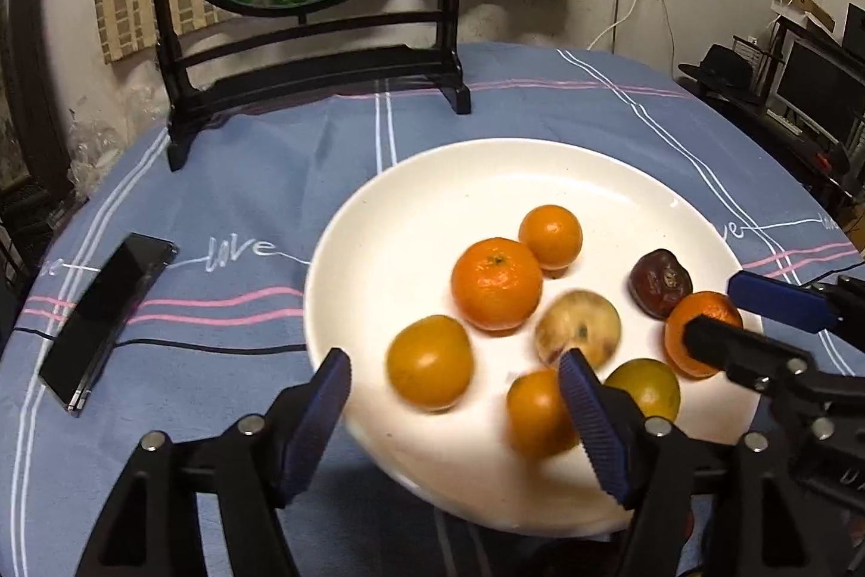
With the gripper fingers opening to 2 centimeters, is the yellow fruit near [431, 356] too wide to fit between them?
Answer: yes
To get to the yellow fruit near [431, 356], which way along the depth axis does the white oval plate near [385, 257] move, closer to the camera or farther from it?
Answer: closer
Vertically in the frame, which direction is the yellow fruit near [431, 356] from the white oval plate near [385, 257]: down or up?
Answer: down
